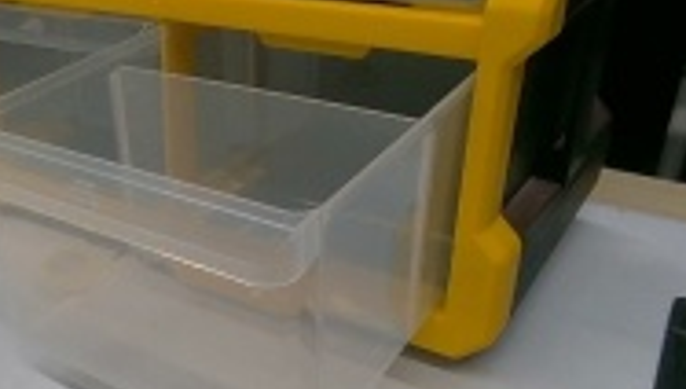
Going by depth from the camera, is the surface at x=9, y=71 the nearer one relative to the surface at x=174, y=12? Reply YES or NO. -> NO
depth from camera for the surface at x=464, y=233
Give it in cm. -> Approx. 26.4 centimeters
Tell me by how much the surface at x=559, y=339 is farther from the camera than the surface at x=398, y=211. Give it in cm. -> Approx. 8.9 centimeters
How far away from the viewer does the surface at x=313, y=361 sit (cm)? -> Approx. 19.1 centimeters
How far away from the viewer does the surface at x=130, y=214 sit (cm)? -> Approx. 18.1 centimeters
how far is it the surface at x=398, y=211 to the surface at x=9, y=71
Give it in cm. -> Approx. 21.8 centimeters
